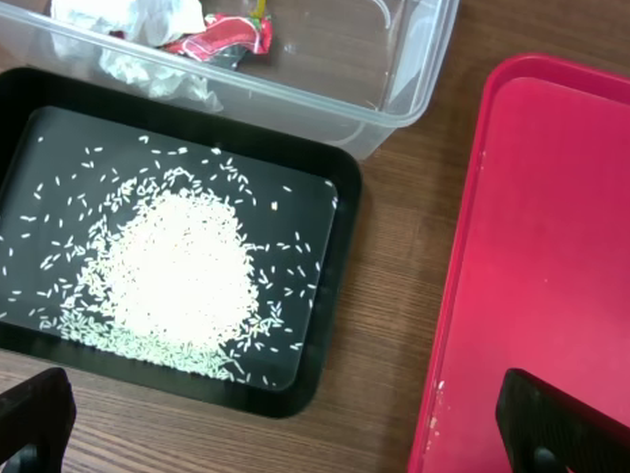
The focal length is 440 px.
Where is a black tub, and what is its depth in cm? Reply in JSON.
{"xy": [49, 117], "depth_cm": 34.2}
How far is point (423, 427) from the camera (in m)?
0.315
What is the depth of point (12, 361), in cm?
31.1
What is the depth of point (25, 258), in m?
0.324
